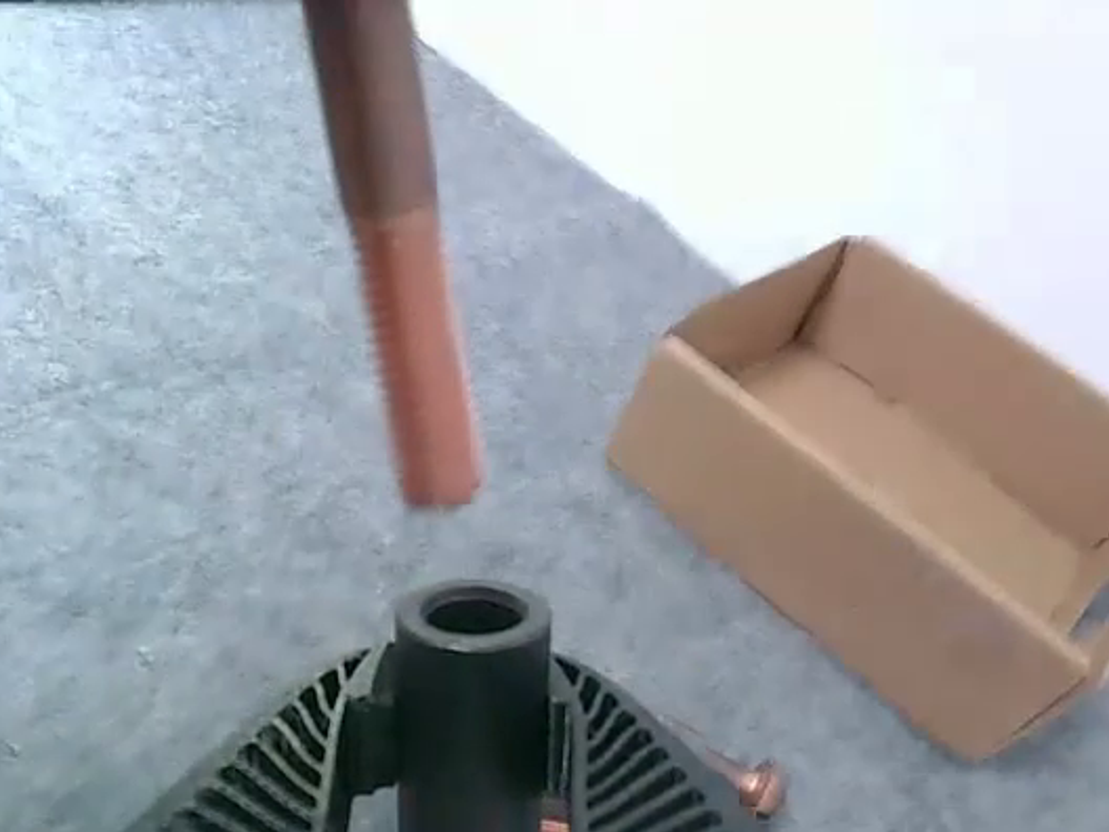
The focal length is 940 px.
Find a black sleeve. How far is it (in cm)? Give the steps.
Position in the image: (467, 725)
Edges: (392, 735), (547, 743)
Apparent size = sqrt((547 - 392)**2 + (743 - 735)**2) = 155 px
True size ~ 2.0 cm
Depth = focal length * true size / apparent size = 940 * 2.0 / 155 = 12.1 cm
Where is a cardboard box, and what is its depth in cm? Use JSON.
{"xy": [820, 547], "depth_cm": 34.8}
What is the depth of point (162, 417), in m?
0.351
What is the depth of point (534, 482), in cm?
38.6
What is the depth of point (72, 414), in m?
0.339
